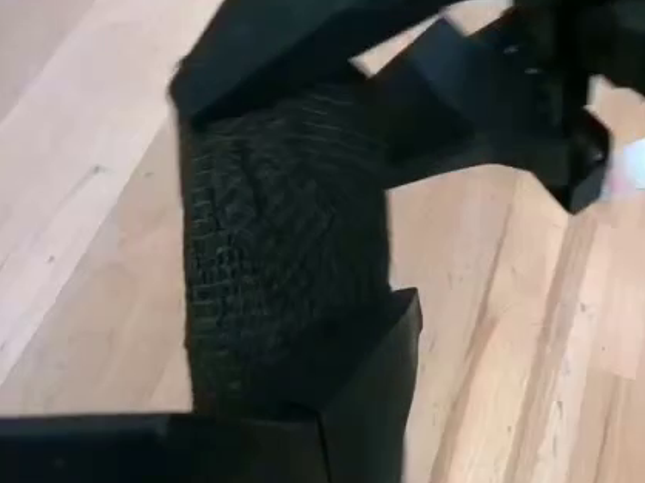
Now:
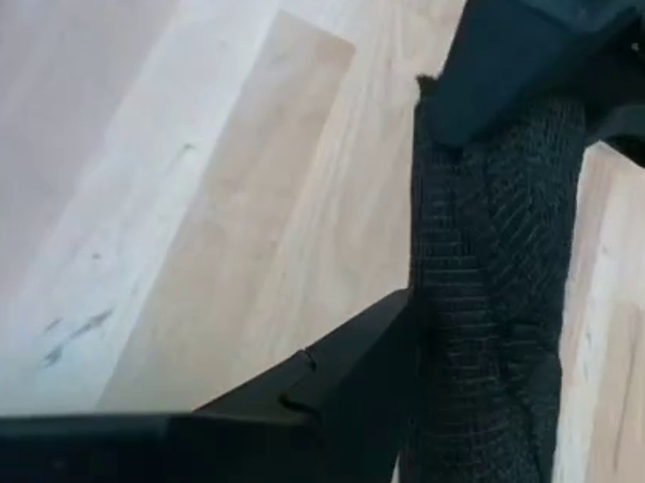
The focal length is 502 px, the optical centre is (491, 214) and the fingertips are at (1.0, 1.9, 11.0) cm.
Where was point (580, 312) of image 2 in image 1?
[552, 378]
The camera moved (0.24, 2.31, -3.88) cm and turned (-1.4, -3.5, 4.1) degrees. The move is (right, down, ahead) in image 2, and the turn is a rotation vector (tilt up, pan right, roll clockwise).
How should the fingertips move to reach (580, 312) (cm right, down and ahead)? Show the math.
In image 1: (552, 378)
Lens distortion: small
With the camera's turn undone = (552, 378) rotated by (1.4, 3.5, -4.1) degrees = (594, 360)
Parallax in y = 360 − 312 = 48 px
Pixels from centre = 360 − 214 = 146 px
Depth = (focal length × move down − pixels from centre × move ahead) / parallax = (502 × 2.31 − 146 × (-3.88)) / 48 = (1159.62 − (-566.48)) / 48 = 1726.1 / 48 = 36.0 cm
Right of the camera = (x − centre x) × depth / focal length = (580 − 491) × 36.0 / 502 = 6.4 cm
Down from the camera = (y − centre y) × depth / focal length = (312 − 214) × 36.0 / 502 = 7.0 cm
From the fingertips = (right, down, depth) − fingertips = (6.4, 7.0, 36.0) − (1.0, 1.9, 11.0) = (5.4, 5.1, 25.0) cm
Between the fingers? no
